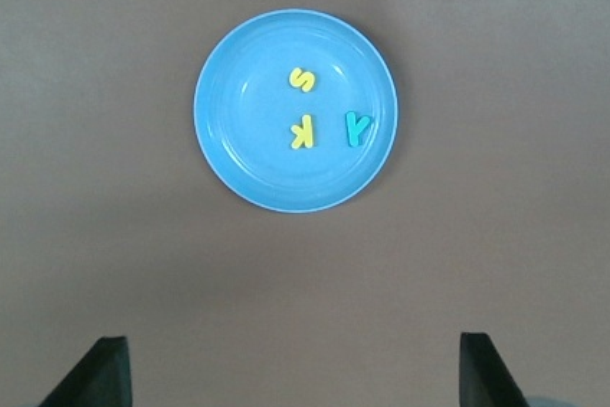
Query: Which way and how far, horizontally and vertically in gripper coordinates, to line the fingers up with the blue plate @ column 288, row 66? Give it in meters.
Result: 0.034 m to the left / 0.094 m up.
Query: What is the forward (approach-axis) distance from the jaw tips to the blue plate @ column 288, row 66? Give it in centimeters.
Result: 39.9 cm.
